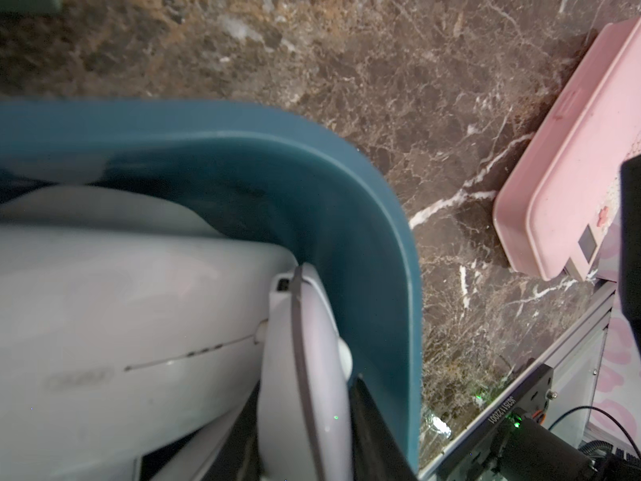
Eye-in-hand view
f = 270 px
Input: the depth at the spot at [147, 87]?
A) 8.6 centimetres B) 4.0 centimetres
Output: A) 8.6 centimetres
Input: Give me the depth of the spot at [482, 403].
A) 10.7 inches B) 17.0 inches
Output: A) 10.7 inches
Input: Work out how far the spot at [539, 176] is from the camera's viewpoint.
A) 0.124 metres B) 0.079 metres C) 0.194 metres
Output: C) 0.194 metres
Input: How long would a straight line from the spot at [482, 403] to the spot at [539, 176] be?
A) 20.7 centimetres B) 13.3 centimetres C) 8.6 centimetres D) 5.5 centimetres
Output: A) 20.7 centimetres
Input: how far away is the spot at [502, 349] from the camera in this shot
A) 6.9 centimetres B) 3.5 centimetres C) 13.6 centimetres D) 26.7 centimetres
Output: D) 26.7 centimetres
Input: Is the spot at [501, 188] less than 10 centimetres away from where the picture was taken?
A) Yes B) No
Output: B) No
